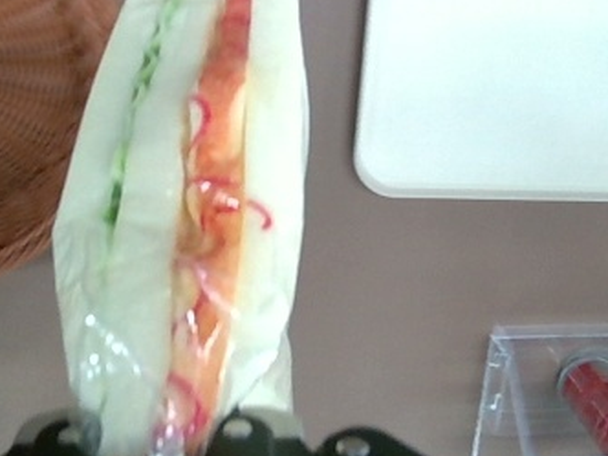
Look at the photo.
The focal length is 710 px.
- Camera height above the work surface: 0.496 metres
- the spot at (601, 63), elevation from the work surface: 0.000 metres
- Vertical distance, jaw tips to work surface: 0.355 metres
